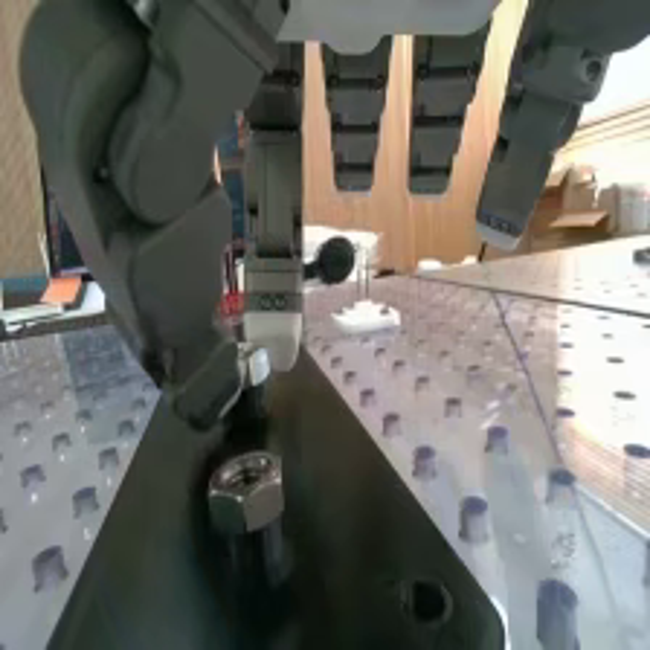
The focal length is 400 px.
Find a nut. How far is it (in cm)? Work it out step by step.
Location: (245, 494)
Endpoints: (210, 493), (282, 493)
Apparent span = 282 - 210 = 72 px
Real span ~ 1.3 cm
Distance from the camera = focal length * real span / apparent span = 400 * 1.3 / 72 = 7.2 cm
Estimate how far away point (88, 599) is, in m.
0.07
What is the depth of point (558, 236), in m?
2.79
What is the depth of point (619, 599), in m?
0.07
